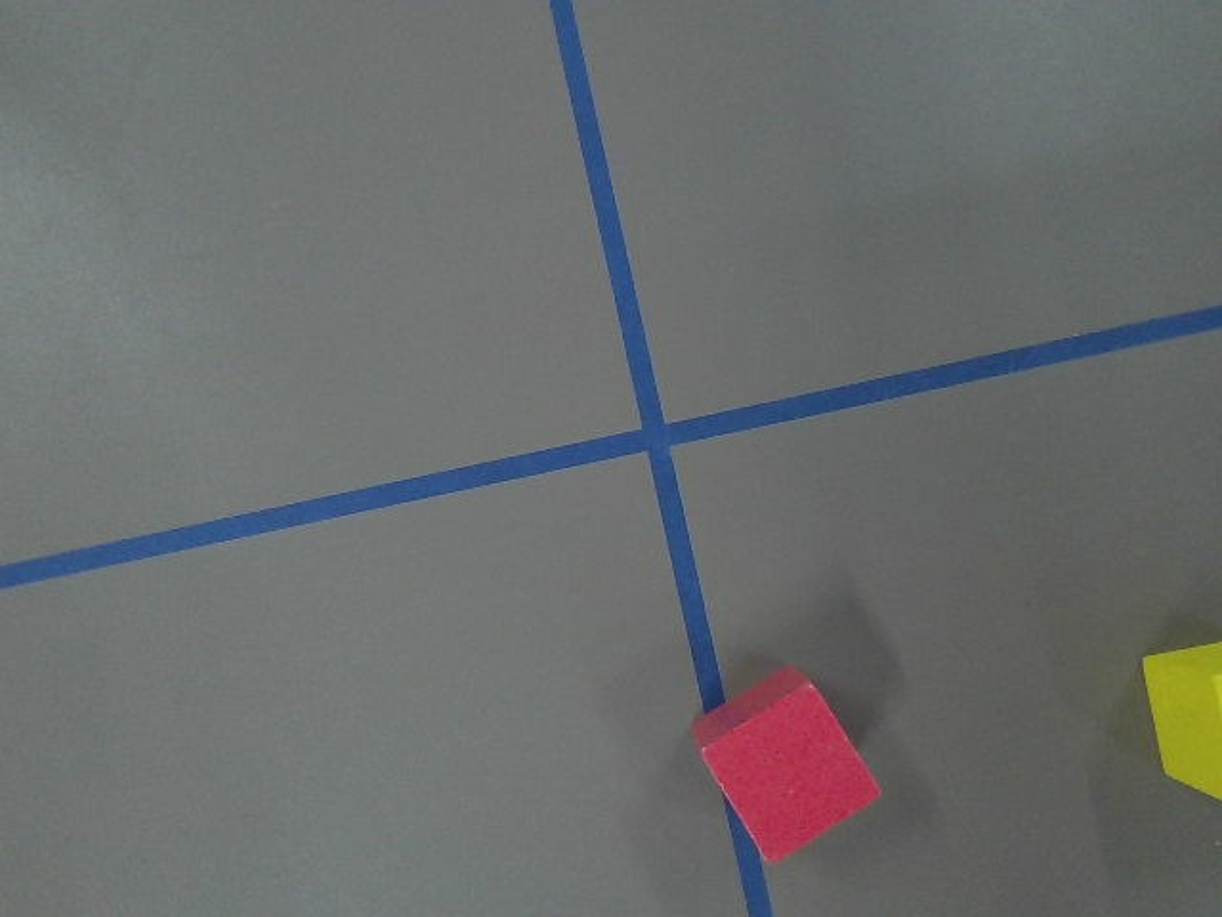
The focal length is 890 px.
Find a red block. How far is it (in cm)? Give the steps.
Pixel: (778, 753)
Opposite edges: (741, 694), (826, 830)
Size in pixels = √((826 − 741)² + (830 − 694)²) = 160 px
Actual size ≈ 6.1 cm
Distance from the camera = focal length × actual size ÷ size in pixels = 890 × 6.1 ÷ 160 = 33.9 cm
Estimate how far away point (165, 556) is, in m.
0.392
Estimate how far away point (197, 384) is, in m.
0.396
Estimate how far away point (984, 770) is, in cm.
38.4
